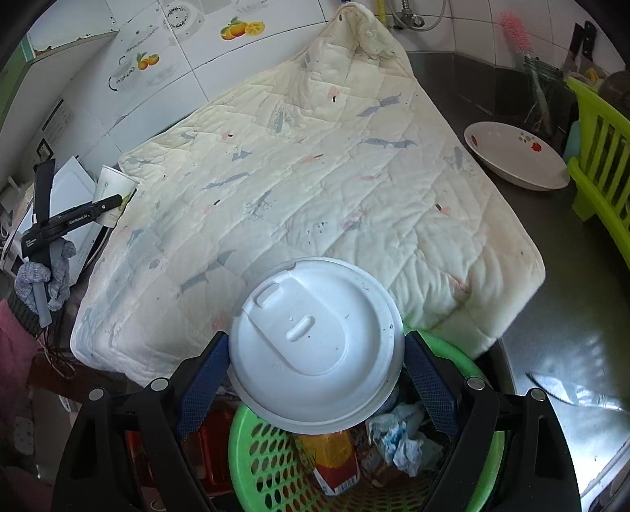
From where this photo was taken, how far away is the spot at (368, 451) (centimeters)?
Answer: 24.2 centimeters
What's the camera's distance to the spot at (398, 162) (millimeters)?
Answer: 312 millimeters
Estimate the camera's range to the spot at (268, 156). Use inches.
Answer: 16.6 inches
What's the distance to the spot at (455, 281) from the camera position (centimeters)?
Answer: 19.5 centimeters
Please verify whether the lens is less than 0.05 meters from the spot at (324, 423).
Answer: no
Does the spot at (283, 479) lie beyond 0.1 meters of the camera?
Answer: yes
